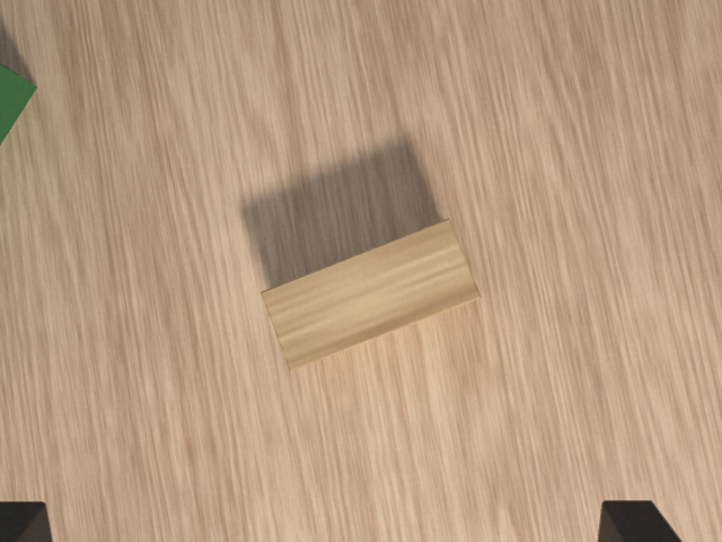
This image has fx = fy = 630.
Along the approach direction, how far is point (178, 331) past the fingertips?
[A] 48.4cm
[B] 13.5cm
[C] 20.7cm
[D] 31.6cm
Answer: [B]
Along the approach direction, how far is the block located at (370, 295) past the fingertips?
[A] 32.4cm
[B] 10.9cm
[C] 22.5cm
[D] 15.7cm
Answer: [B]
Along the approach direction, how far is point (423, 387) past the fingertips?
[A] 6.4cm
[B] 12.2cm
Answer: [B]
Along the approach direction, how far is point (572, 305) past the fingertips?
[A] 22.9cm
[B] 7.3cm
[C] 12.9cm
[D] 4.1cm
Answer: [C]
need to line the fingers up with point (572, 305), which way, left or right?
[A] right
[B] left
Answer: [A]
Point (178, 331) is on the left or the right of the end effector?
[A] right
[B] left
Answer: [B]
